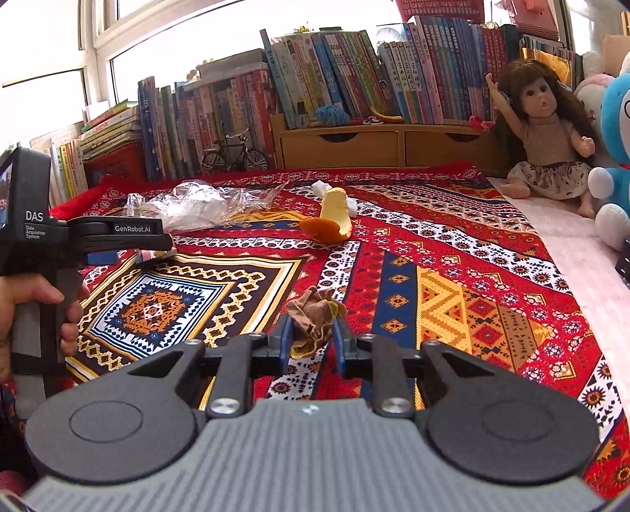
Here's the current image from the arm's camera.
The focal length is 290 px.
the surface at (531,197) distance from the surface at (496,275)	239 mm.
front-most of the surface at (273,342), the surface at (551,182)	The surface at (273,342).
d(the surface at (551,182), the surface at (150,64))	1102 mm.
